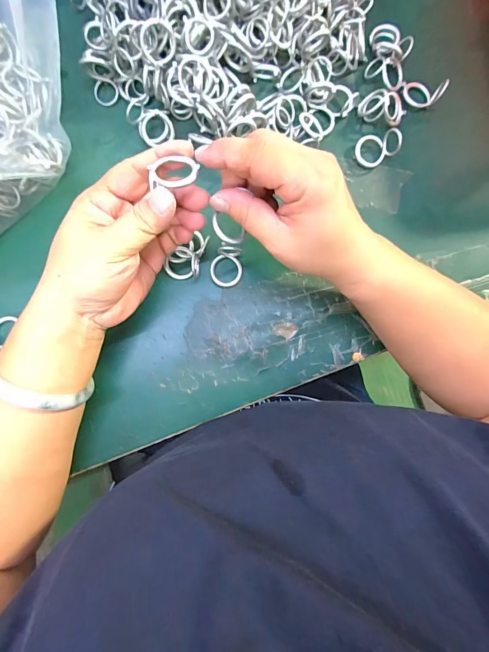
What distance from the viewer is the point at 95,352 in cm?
24.2

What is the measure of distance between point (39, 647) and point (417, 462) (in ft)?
0.600

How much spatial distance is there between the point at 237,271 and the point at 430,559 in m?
0.228

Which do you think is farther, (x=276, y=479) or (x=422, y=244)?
(x=422, y=244)

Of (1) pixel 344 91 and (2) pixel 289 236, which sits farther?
(1) pixel 344 91

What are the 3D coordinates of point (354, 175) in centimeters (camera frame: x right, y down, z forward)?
(10.1, -13.9, 31.1)

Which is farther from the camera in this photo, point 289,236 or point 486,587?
point 289,236

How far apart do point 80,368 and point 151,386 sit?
0.220ft

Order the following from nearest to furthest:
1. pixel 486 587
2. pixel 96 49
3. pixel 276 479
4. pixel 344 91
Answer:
1. pixel 486 587
2. pixel 276 479
3. pixel 96 49
4. pixel 344 91

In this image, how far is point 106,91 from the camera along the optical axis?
302 mm

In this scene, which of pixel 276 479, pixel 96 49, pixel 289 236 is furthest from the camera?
pixel 96 49

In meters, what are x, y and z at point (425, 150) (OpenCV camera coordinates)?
(0.168, -0.162, 0.313)

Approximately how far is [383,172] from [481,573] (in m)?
0.300

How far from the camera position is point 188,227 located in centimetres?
23.0

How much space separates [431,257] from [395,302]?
0.112m

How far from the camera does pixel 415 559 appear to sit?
0.142 metres

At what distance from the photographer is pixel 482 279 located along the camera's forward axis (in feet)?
1.016

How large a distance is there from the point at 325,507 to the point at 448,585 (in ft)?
0.174

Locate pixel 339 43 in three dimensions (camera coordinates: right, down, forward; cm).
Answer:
(8.5, -25.2, 30.2)

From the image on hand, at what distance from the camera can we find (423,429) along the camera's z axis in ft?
0.681

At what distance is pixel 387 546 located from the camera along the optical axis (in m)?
0.148

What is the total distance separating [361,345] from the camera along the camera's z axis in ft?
0.977

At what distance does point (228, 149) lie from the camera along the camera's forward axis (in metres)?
0.191
